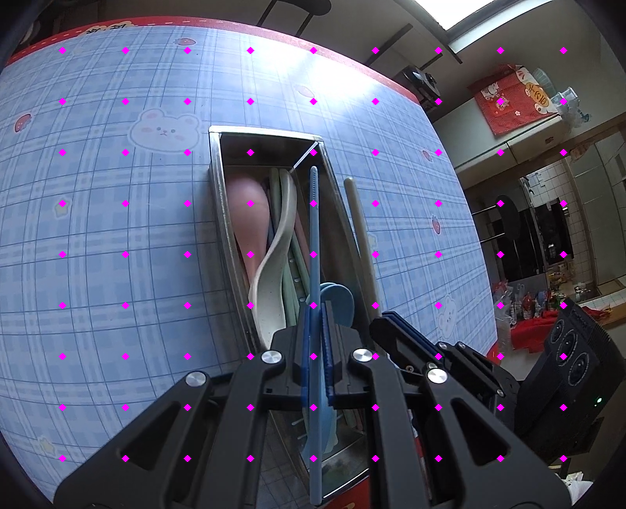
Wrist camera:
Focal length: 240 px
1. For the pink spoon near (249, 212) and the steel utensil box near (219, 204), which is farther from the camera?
the pink spoon
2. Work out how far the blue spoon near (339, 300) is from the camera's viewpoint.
roughly 166 millimeters
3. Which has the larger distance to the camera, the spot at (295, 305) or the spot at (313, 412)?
the spot at (295, 305)
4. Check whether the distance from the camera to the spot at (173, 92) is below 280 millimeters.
yes
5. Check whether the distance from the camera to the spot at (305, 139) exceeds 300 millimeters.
no
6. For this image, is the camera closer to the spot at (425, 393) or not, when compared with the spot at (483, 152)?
yes
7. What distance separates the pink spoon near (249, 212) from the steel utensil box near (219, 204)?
roughly 33 millimeters
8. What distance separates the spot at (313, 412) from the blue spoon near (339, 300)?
roughly 81 millimeters
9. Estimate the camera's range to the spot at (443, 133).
roughly 1502 millimeters
